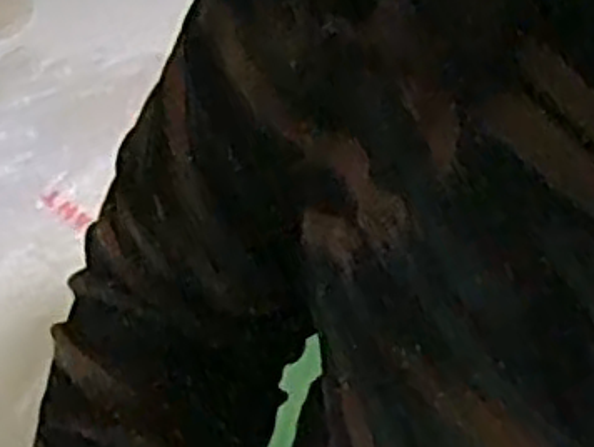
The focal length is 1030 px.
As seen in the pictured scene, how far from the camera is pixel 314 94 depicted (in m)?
0.29

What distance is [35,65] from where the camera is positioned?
35.91 inches

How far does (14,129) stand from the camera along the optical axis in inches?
30.75

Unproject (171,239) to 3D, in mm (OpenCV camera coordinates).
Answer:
(-44, 5, 355)

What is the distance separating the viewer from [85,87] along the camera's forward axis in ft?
2.72

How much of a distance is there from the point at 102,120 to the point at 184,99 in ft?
1.57

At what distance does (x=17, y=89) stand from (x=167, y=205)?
53.7cm

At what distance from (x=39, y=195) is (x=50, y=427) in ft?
1.40

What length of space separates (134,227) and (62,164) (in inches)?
16.82

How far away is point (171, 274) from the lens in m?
0.36

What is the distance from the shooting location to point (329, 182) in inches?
11.41

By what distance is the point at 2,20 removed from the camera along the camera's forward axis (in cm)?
107.0

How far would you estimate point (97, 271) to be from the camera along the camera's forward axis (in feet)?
1.29

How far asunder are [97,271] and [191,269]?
0.06 meters

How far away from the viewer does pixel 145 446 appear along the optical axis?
349mm

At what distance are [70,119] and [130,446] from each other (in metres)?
0.49

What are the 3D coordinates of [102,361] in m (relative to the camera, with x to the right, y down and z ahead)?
(-0.070, 0.049, 0.371)

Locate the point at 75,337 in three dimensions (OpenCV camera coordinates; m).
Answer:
(-0.082, 0.042, 0.383)
